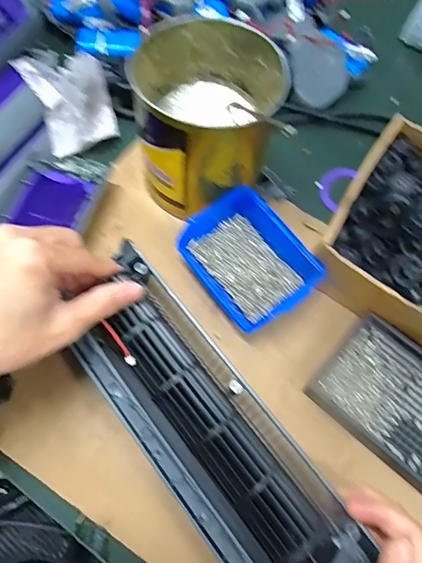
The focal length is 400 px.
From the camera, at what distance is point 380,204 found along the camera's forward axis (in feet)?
1.094

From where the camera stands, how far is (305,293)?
331 millimetres

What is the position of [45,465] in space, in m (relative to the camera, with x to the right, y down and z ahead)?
(-0.129, 0.143, 0.312)

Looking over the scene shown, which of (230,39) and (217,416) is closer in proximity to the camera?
(217,416)

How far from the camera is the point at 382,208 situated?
0.329 m

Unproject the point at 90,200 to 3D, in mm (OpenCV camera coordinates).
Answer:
(-114, -77, 379)

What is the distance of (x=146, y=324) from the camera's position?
0.285 meters

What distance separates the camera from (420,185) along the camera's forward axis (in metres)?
0.332

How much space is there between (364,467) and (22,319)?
284 millimetres

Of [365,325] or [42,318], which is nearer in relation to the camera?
[42,318]

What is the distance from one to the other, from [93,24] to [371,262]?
398 mm

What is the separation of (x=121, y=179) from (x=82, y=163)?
41 mm

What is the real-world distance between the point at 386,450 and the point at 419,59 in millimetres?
459

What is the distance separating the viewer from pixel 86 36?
0.454 metres

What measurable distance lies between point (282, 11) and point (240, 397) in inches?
17.21

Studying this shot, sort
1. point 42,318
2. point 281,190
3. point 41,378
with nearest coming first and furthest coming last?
1. point 42,318
2. point 41,378
3. point 281,190

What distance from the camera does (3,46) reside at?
0.372 meters

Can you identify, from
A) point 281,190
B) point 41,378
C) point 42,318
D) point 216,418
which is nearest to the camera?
point 42,318

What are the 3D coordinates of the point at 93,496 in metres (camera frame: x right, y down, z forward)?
(-0.090, 0.163, 0.304)

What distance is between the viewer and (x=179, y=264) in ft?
1.208

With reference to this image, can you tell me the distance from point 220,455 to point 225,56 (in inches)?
12.99

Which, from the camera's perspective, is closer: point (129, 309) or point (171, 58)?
point (129, 309)

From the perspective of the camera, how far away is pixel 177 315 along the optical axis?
32.2 cm
